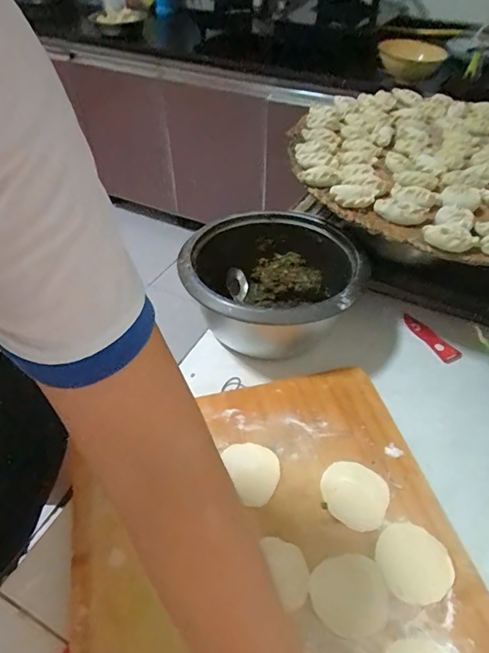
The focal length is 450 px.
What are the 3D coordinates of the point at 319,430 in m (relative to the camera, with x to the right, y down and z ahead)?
(0.089, 0.123, 0.530)

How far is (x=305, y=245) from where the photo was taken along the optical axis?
0.721 meters

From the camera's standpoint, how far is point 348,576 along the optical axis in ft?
1.372

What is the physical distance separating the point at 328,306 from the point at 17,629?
18.01 inches

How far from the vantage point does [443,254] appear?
538 millimetres

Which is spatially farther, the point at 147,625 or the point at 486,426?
the point at 486,426

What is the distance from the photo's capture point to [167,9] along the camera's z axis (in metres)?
1.879

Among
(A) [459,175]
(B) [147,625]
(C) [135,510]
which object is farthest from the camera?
(A) [459,175]

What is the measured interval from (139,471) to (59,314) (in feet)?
0.368

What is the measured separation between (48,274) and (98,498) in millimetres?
329

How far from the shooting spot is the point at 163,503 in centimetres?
27.3

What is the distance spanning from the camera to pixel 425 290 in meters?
0.690

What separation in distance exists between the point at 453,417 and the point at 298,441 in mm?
205

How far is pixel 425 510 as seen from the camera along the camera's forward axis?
459mm

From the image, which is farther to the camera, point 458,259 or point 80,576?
point 458,259

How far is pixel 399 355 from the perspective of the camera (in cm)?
64.5

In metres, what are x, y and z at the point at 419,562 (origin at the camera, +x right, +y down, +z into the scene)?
(0.164, 0.222, 0.423)

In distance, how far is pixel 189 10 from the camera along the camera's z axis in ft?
5.977

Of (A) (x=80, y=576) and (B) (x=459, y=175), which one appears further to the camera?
(B) (x=459, y=175)

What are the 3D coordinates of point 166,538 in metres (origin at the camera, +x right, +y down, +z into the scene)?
(-0.048, 0.130, 0.277)

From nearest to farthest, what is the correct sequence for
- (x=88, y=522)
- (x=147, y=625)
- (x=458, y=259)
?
(x=147, y=625)
(x=88, y=522)
(x=458, y=259)

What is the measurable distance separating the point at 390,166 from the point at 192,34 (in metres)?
1.552

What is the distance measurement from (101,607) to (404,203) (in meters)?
0.537
